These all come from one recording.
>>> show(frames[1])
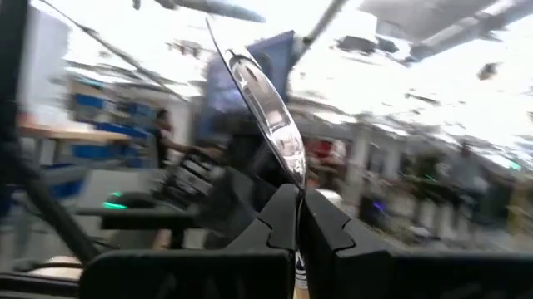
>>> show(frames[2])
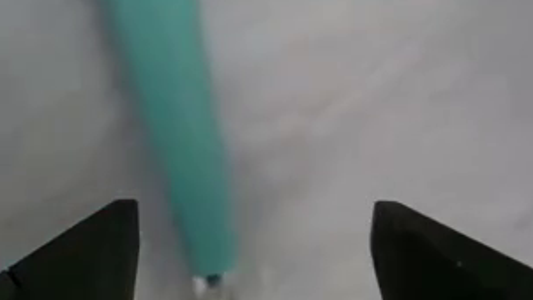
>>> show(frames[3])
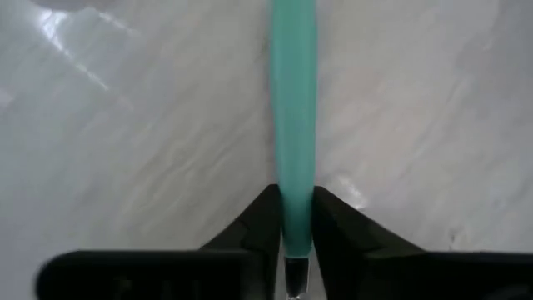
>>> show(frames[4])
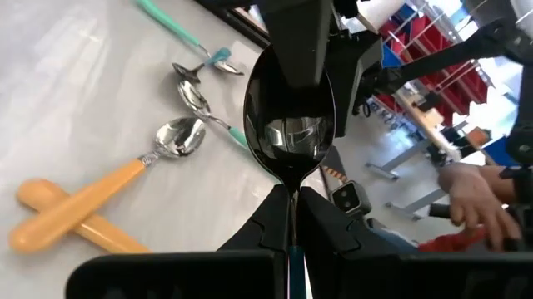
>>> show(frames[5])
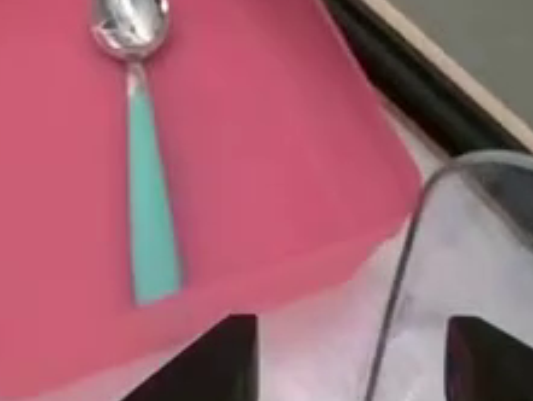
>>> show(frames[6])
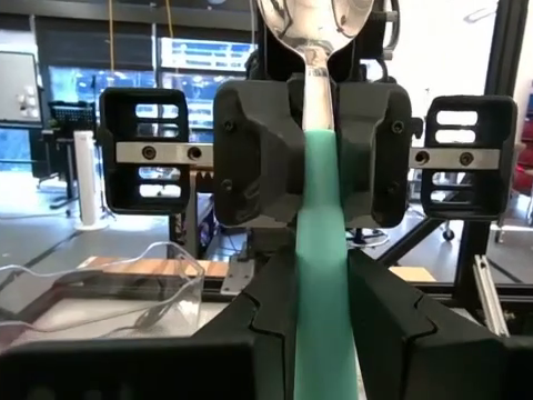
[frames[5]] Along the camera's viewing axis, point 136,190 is 34 cm out.
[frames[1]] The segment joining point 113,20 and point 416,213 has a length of 537 cm.
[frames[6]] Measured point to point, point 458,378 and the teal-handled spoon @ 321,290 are 4 cm apart.
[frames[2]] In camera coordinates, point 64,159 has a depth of 10 cm.
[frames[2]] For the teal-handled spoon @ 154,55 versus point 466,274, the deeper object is the teal-handled spoon @ 154,55.
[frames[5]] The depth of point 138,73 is 38 cm.
